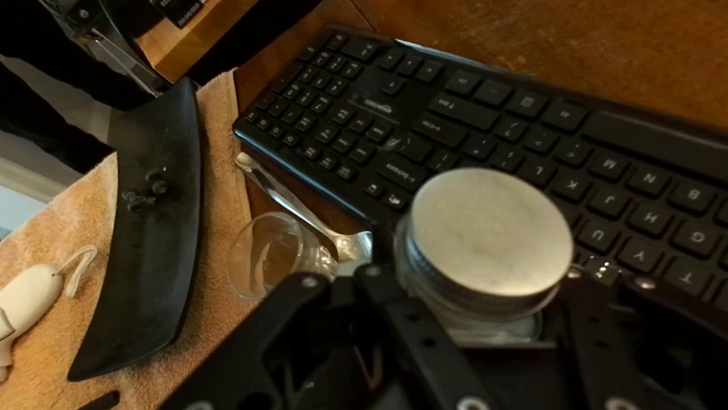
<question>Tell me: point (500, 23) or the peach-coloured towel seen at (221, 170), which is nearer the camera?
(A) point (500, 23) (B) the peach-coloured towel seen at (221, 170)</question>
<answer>(A)</answer>
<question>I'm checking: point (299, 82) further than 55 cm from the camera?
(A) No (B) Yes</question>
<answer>(A)</answer>
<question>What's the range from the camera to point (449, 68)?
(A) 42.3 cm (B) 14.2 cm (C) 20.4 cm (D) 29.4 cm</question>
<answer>(D)</answer>
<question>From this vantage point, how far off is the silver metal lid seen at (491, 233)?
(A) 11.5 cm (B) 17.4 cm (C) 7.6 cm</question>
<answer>(A)</answer>
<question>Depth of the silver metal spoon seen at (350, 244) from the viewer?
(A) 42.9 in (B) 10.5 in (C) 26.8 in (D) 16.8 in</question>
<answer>(B)</answer>
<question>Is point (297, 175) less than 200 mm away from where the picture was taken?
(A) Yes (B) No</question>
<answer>(B)</answer>
